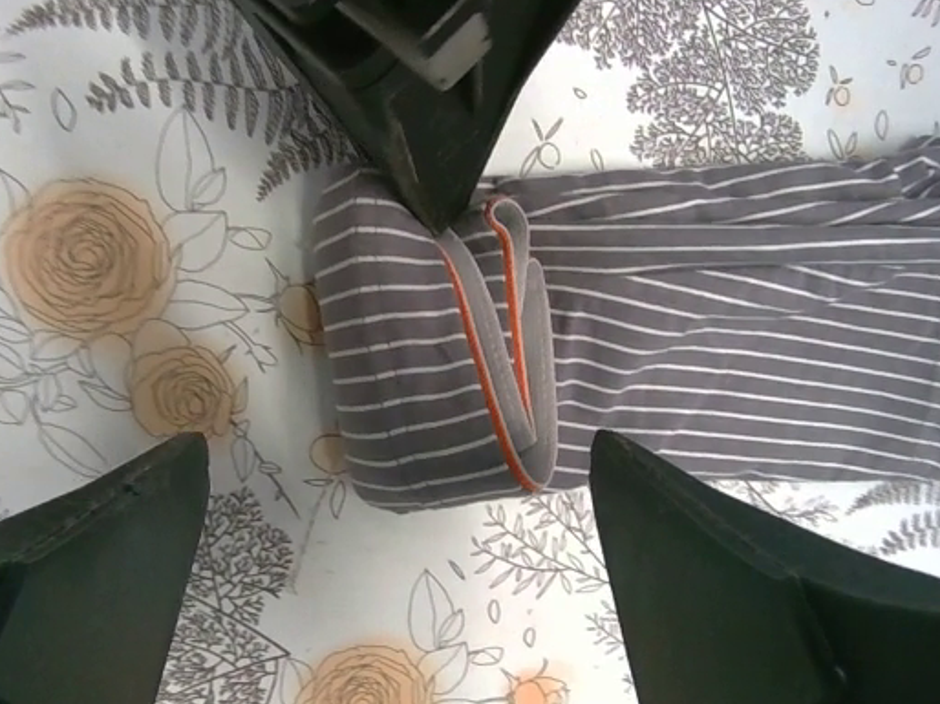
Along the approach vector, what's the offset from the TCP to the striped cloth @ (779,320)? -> About 6 centimeters.
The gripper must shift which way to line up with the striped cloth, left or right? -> Right.
